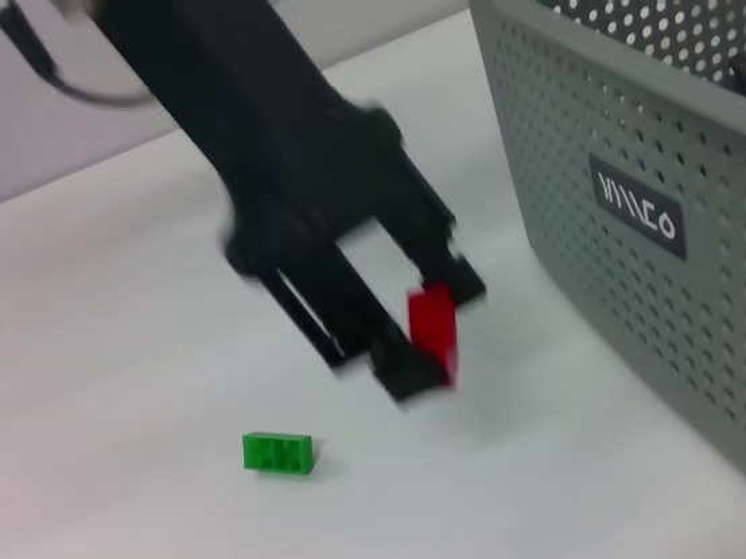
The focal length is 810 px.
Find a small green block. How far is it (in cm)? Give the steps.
Pixel: (271, 451)
Endpoints: (277, 472), (279, 434)
Span in the image = √((279 - 277)² + (472 - 434)²) = 38 px
True span ≈ 1.7 cm
Distance = focal length · true span / span in the image = 810 · 1.7 / 38 = 36.2 cm
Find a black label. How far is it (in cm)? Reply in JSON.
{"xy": [641, 208], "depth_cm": 27.6}
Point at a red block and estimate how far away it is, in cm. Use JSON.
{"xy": [428, 306], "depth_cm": 31.5}
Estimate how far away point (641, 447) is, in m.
0.331
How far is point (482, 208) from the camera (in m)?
0.498
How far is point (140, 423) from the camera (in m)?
0.430
